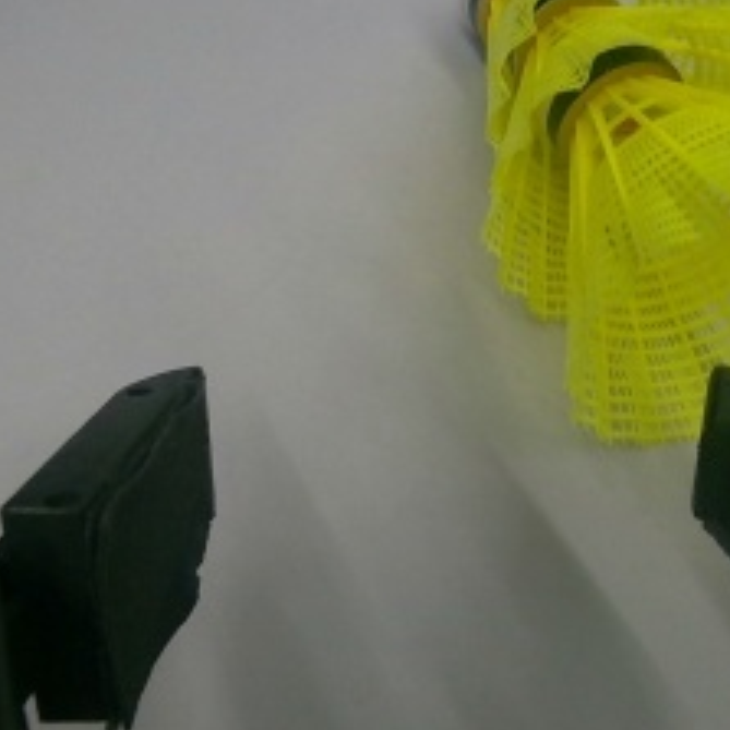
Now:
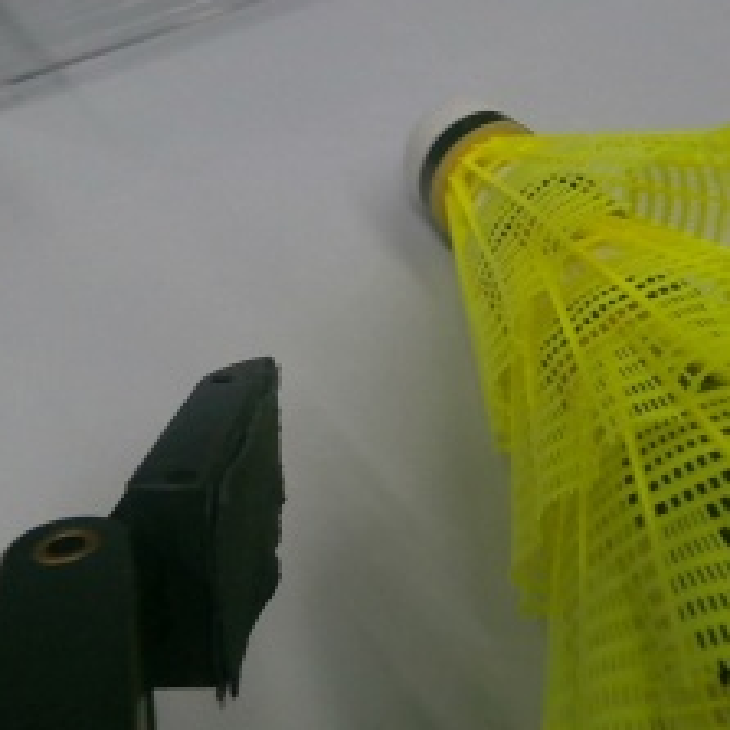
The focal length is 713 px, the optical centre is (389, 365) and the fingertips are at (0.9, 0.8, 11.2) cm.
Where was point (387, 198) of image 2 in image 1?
[446, 9]
